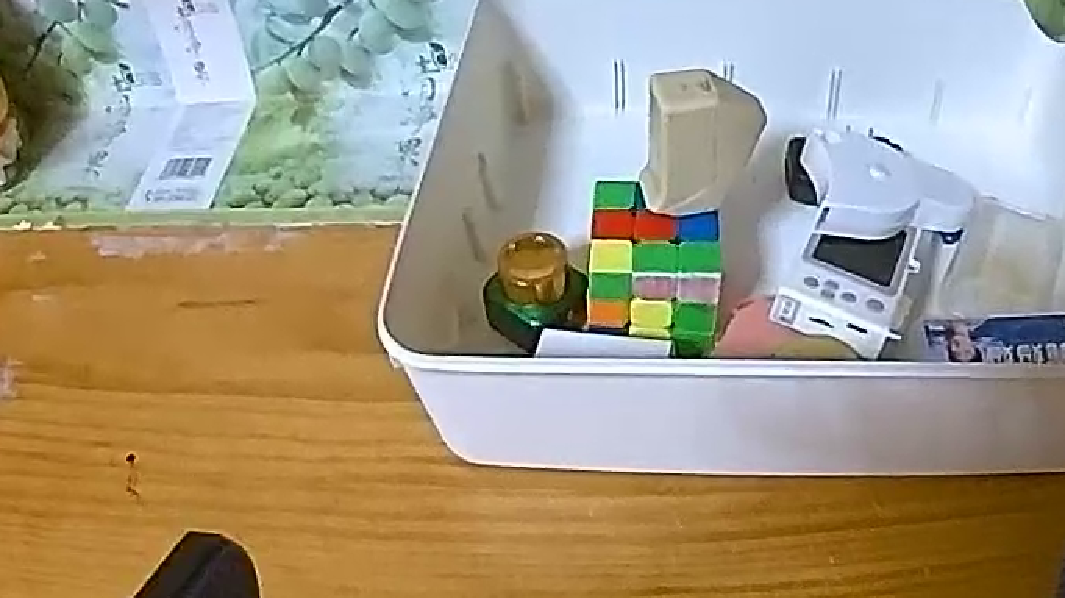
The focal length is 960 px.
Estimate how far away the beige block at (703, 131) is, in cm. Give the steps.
Physical size ≈ 5.9 cm
Edges: (698, 211), (708, 70)
Size in the image = √((708 - 698)² + (211 - 70)²) = 141 px
Distance = focal length × physical size / size in the image = 960 × 5.9 / 141 = 40.2 cm
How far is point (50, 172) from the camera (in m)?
0.52
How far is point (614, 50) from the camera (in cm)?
50.4
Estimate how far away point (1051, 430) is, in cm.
34.4
